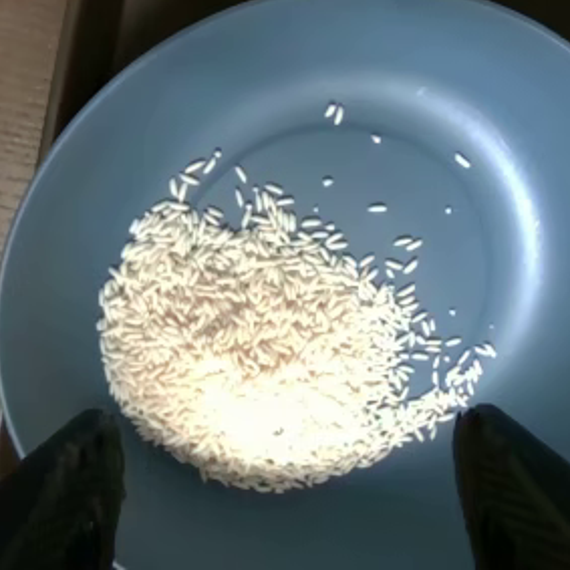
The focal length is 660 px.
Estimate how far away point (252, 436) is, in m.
0.235
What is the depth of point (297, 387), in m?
0.233
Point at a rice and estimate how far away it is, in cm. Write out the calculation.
Pixel: (256, 337)
Edges: (170, 450), (352, 259)
Apparent size = sqrt((352 - 170)^2 + (450 - 259)^2) = 264 px
Physical size ≈ 9.4 cm
Distance = focal length * physical size / apparent size = 660 * 9.4 / 264 = 23.5 cm
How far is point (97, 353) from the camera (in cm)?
21.7
